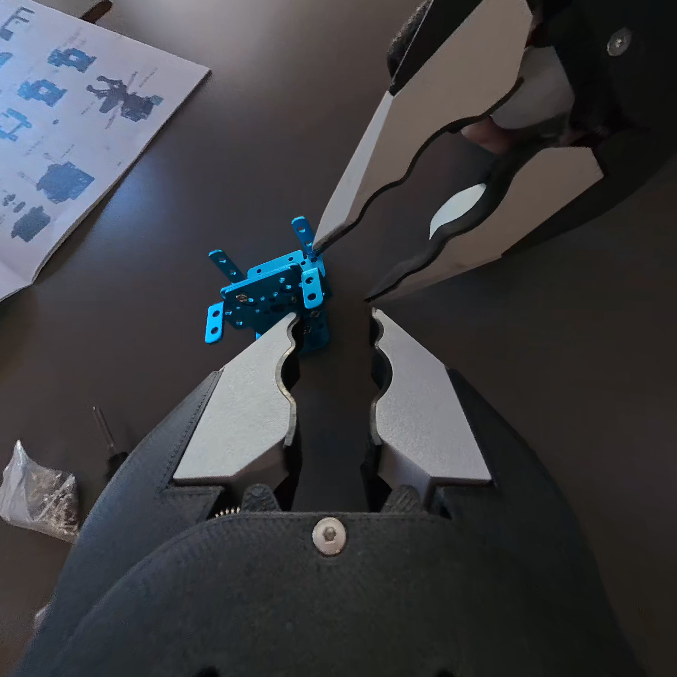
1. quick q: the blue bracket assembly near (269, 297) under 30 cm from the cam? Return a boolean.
True
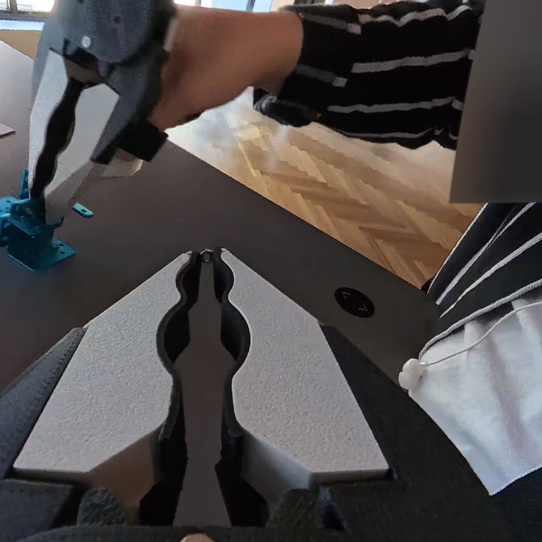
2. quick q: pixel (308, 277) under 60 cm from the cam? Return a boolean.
True
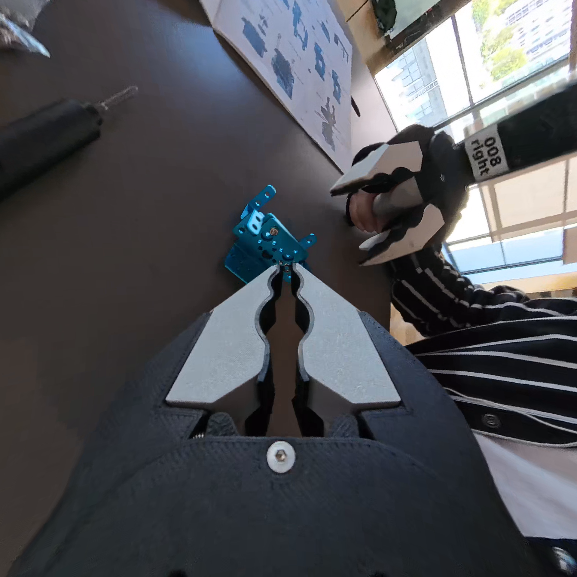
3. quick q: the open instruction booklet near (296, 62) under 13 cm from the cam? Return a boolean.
False
